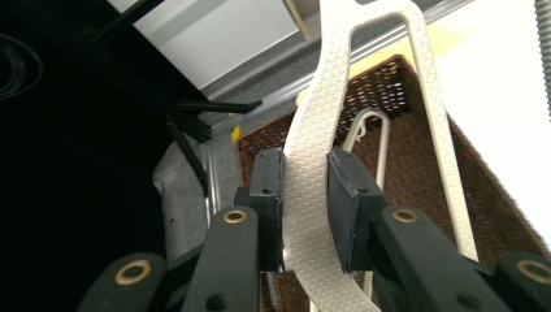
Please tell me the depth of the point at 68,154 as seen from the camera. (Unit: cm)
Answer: roughly 100.1 centimeters
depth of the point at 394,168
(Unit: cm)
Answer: roughly 41.2 centimeters
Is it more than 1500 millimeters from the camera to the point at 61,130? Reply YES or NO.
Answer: NO
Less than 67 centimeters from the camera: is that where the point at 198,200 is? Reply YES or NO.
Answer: NO
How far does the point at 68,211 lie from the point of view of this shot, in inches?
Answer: roughly 36.8 inches
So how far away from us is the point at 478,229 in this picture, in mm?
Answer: roughly 333 millimeters
